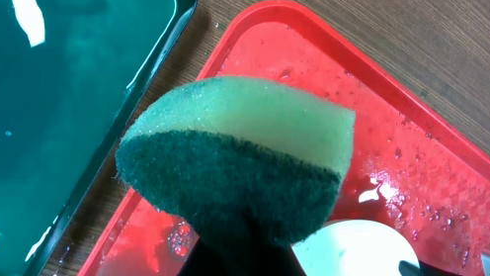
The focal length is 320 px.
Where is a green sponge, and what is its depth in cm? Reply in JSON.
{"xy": [234, 153], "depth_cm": 7.0}
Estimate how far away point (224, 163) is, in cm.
7.1
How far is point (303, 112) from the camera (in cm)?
7.8
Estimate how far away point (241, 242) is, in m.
0.074
